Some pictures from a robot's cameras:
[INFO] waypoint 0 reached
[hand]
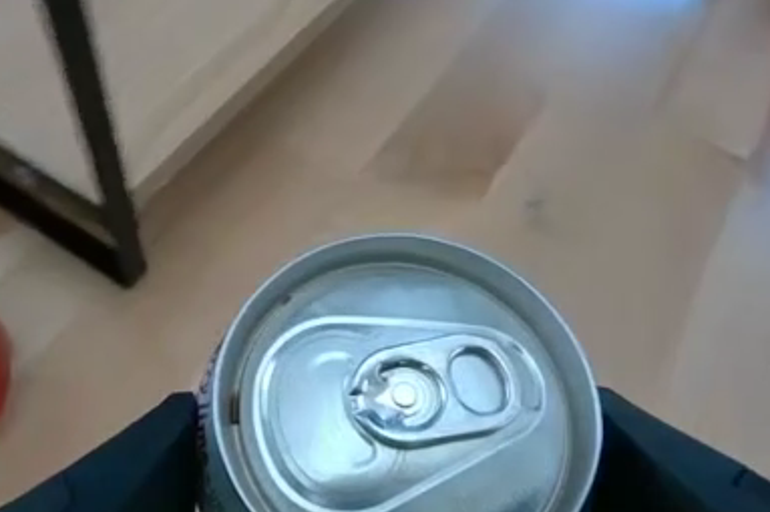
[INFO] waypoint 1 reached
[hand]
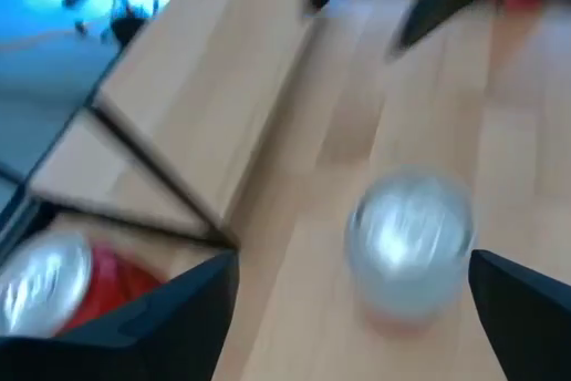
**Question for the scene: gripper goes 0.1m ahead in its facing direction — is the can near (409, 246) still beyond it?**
No

